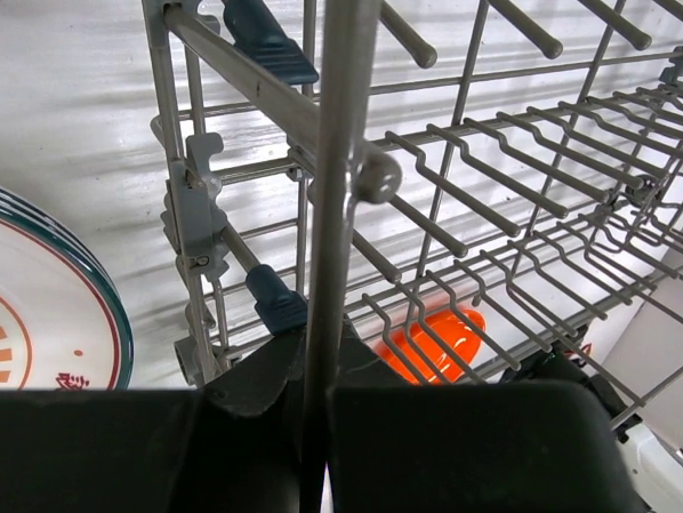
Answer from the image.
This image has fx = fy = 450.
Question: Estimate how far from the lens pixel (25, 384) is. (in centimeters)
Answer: 20.1 cm.

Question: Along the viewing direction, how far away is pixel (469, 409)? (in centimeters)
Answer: 3.3 cm.

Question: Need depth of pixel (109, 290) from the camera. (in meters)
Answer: 0.180 m.

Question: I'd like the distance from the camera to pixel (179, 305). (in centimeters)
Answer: 24.7 cm.

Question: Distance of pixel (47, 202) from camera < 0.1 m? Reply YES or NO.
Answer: NO.

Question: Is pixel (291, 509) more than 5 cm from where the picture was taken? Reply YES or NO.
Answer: YES.

